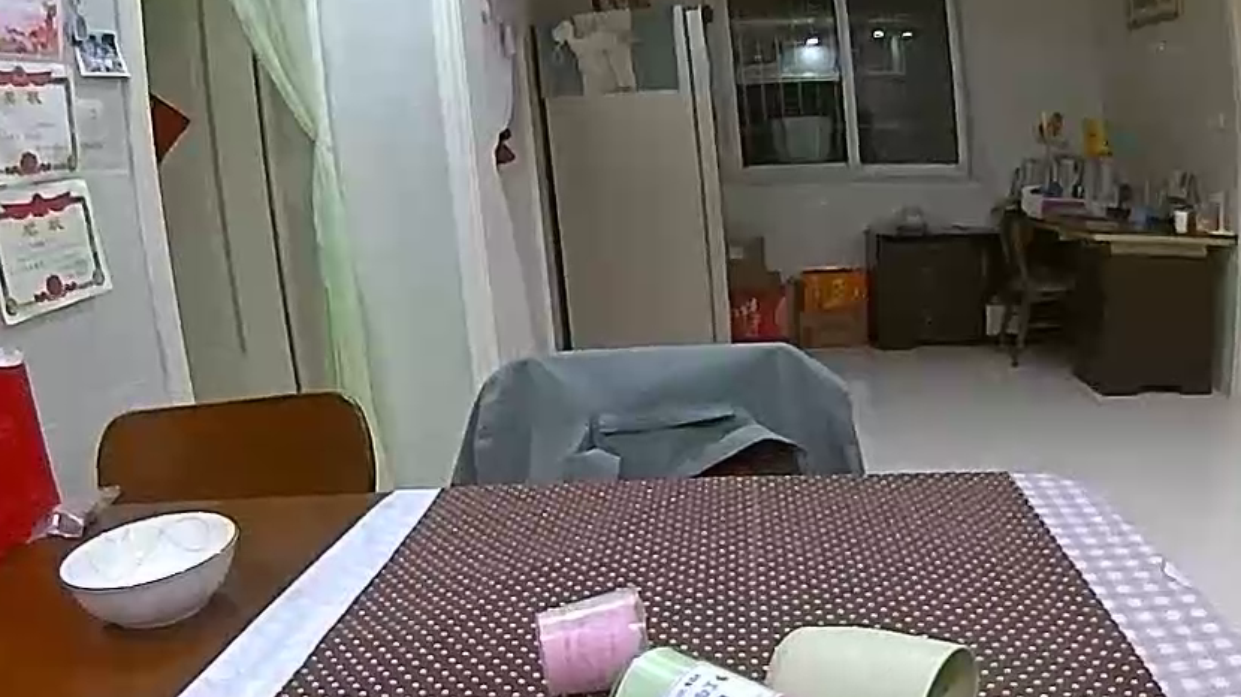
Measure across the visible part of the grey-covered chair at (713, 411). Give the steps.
True span ≈ 49.6 cm
Edge pixels: (466, 419), (852, 408)
Span in the image = sqrt((852 - 466)^2 + (419 - 408)^2) = 386 px
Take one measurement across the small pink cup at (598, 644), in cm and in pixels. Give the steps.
True span ≈ 6.6 cm
Edge pixels: (540, 660), (644, 632)
Span in the image = sqrt((644 - 540)^2 + (660 - 632)^2) = 108 px
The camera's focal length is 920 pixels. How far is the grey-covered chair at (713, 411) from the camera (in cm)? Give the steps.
Distance = focal length * true span / span in the image = 920 * 49.6 / 386 = 118.2 cm
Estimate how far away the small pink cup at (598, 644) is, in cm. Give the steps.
Distance = focal length * true span / span in the image = 920 * 6.6 / 108 = 56.2 cm
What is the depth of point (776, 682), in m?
0.487
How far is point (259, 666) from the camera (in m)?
0.648
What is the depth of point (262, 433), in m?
1.160
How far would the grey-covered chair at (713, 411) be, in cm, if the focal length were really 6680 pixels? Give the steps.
Distance = focal length * true span / span in the image = 6680 * 49.6 / 386 = 858.4 cm
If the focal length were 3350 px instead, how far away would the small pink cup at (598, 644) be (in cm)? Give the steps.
Distance = focal length * true span / span in the image = 3350 * 6.6 / 108 = 204.7 cm
